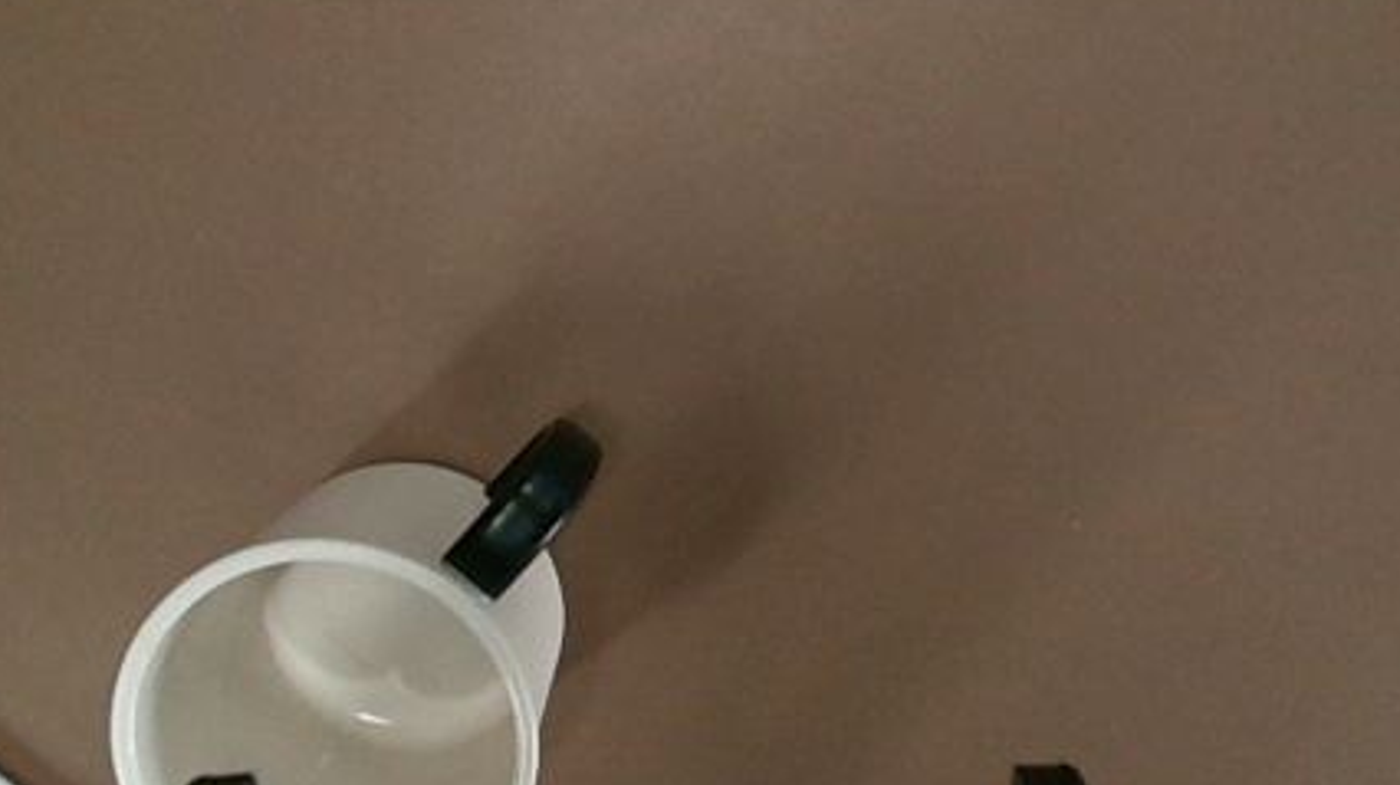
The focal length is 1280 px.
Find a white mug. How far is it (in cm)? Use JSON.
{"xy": [363, 658], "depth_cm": 37.0}
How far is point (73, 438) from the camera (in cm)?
35.9
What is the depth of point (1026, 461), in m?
0.361
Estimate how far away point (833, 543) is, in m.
0.365
